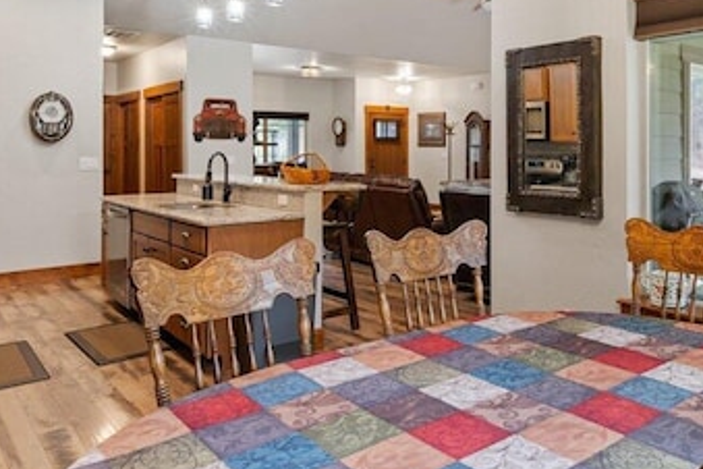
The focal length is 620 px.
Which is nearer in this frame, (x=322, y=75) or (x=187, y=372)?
(x=187, y=372)

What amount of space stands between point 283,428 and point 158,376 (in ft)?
1.46

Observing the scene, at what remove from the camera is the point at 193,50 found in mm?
7863

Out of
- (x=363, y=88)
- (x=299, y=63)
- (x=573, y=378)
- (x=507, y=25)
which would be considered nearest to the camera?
(x=573, y=378)

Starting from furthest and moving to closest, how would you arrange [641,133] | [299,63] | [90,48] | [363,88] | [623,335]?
1. [363,88]
2. [299,63]
3. [90,48]
4. [641,133]
5. [623,335]

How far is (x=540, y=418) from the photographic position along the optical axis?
1231 mm

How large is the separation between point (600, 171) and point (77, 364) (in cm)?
333

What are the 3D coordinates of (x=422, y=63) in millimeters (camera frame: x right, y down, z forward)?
(1098, -2639, 9242)

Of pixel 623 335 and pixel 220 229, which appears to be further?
pixel 220 229

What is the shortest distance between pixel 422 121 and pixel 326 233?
7548 mm

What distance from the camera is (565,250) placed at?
318 cm

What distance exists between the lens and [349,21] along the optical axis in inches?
309

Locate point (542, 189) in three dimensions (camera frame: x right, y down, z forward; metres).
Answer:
(1.05, -0.24, 3.24)

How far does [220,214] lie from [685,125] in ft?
8.96

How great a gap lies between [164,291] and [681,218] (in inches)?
96.2

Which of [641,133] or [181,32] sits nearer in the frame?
[641,133]

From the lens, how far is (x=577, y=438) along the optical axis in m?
1.14

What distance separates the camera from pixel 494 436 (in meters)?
1.17

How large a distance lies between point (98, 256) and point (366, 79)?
607 centimetres

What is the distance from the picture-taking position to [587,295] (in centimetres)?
307

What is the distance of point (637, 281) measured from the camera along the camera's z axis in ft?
6.99

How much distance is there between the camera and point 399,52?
8707 millimetres

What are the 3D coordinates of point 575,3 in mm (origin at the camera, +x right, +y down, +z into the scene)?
(1160, -1202, 2944)
